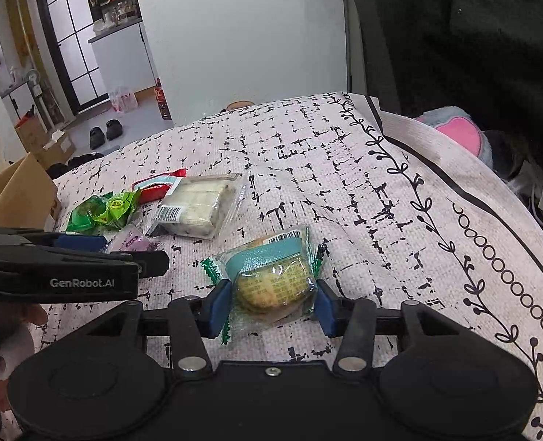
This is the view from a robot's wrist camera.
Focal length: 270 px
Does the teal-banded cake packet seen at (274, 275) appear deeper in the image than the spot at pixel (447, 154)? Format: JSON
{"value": false}

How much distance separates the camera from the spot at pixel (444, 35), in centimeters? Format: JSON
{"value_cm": 18}

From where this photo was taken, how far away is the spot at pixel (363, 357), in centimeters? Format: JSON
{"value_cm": 6}

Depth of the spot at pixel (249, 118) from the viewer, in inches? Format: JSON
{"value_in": 13}

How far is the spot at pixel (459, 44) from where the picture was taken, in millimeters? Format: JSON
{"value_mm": 160}

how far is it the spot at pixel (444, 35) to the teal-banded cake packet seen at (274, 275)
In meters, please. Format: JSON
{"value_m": 0.27}

